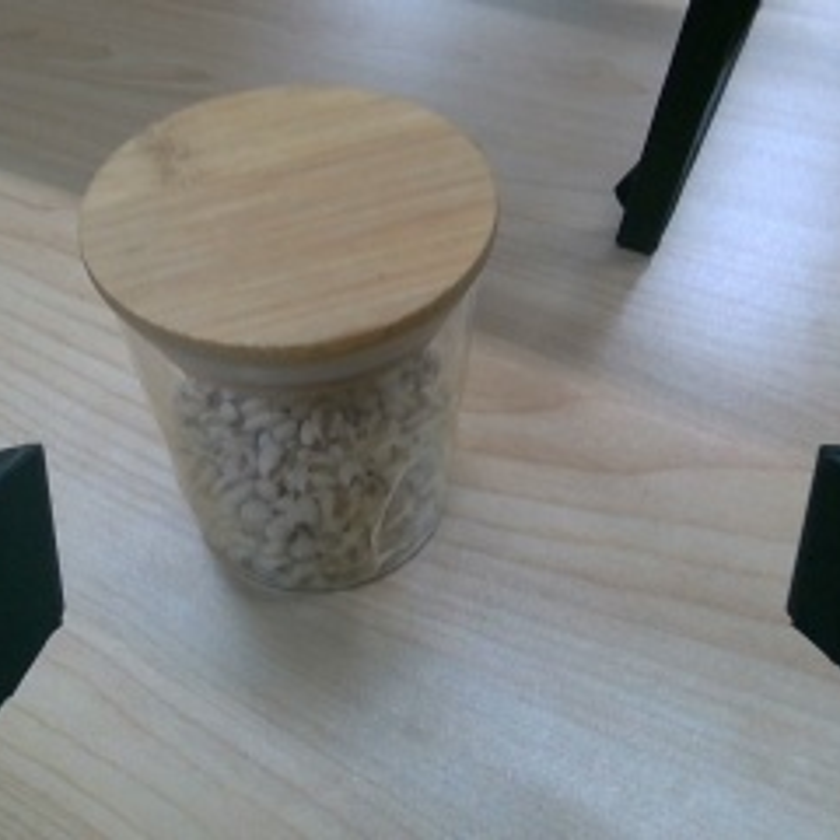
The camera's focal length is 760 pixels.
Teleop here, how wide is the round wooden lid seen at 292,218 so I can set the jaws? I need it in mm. 70 millimeters
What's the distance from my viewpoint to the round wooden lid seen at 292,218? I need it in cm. 13.0 centimeters
